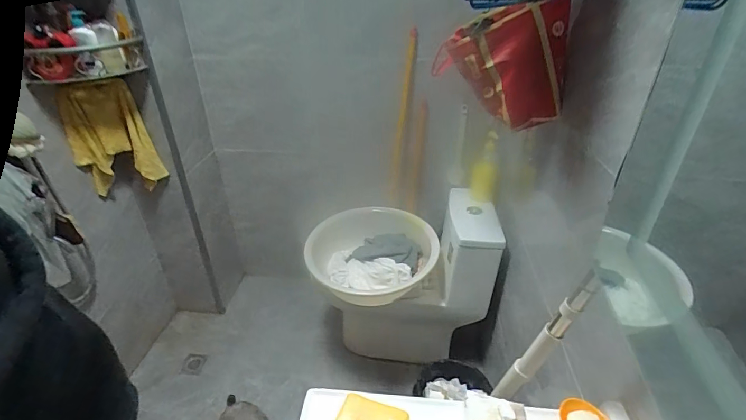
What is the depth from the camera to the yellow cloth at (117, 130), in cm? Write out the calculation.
Edge pixels: (98, 81), (150, 191)
Physical span parallel to the image plane ≈ 43.2 cm
Apparent span = √((150 − 98)² + (191 − 81)²) = 122 px
Focal length ≈ 390 px
Distance from the camera = focal length × physical span ÷ apparent span = 390 × 43.2 ÷ 122 = 138.1 cm
